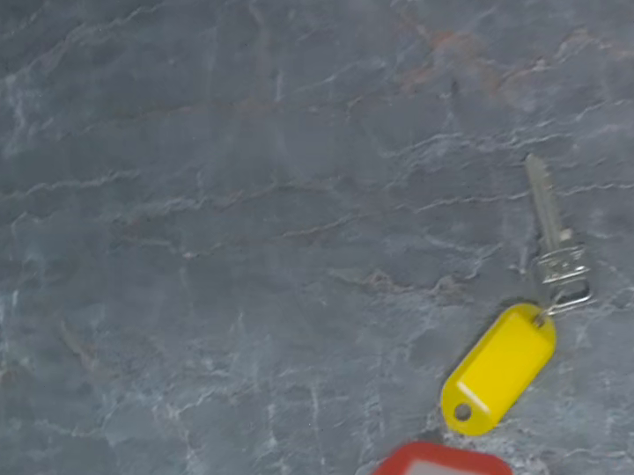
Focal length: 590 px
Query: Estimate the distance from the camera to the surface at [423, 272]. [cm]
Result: 20.6
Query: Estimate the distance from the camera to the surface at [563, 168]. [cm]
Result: 19.6
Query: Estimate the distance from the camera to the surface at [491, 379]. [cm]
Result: 19.2
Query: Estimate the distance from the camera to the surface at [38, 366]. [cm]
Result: 24.0
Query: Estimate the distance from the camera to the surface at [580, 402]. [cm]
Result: 18.6
